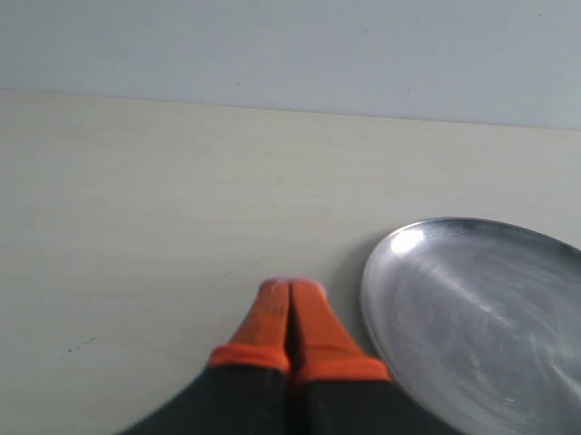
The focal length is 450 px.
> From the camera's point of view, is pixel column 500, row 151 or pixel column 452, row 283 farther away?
Between pixel column 452, row 283 and pixel column 500, row 151, the more distant from the lens is pixel column 500, row 151.
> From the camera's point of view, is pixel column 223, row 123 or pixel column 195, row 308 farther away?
Between pixel column 195, row 308 and pixel column 223, row 123, the more distant from the lens is pixel column 223, row 123.
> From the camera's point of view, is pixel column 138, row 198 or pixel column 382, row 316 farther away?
Between pixel column 382, row 316 and pixel column 138, row 198, the more distant from the lens is pixel column 138, row 198.
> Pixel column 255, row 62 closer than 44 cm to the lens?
No
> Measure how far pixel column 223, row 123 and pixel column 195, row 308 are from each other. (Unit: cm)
From pixel column 223, row 123 to pixel column 195, row 308 it is 33.8 cm.
